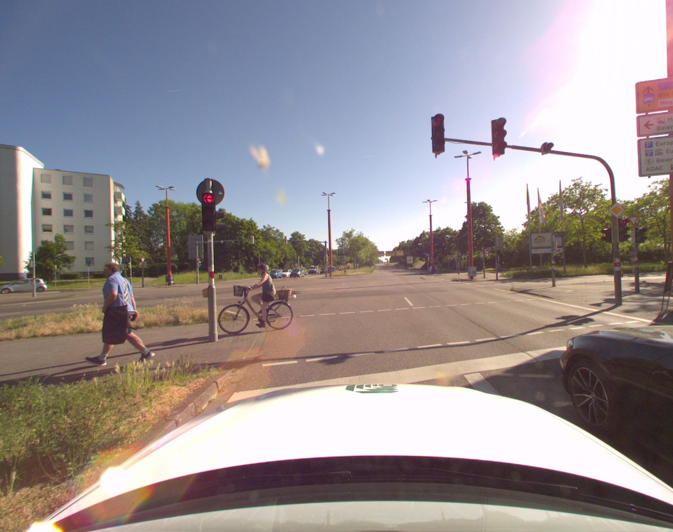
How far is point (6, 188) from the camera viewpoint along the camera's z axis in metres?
52.9

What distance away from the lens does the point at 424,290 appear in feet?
61.6

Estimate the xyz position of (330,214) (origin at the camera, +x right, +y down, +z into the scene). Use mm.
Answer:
(-553, -7750, 48710)

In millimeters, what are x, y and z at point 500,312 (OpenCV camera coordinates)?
(5394, 1491, 9763)

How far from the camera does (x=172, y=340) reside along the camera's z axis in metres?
7.40

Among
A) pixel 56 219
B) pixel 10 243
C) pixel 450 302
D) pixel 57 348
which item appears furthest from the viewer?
pixel 56 219

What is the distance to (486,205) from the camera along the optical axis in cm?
6227

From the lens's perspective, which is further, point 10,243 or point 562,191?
point 10,243

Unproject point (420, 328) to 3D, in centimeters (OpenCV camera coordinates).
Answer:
(211, 154, 762)

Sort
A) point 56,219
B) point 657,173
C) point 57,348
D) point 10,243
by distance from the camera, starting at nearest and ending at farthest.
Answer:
point 57,348 → point 657,173 → point 10,243 → point 56,219

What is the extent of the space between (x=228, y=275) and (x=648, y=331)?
68532 mm

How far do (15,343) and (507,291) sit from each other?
62.0ft

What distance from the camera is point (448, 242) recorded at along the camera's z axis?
70909 millimetres

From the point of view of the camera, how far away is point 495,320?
8343mm

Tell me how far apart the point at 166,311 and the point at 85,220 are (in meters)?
63.8

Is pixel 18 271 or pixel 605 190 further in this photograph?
pixel 18 271

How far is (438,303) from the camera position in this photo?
12.5m

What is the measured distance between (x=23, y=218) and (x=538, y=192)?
7413 cm

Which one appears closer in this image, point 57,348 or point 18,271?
point 57,348

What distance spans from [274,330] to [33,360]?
435cm

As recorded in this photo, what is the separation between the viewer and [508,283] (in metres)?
22.6

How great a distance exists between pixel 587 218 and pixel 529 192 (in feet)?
31.7

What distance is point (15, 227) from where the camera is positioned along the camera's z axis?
53186mm
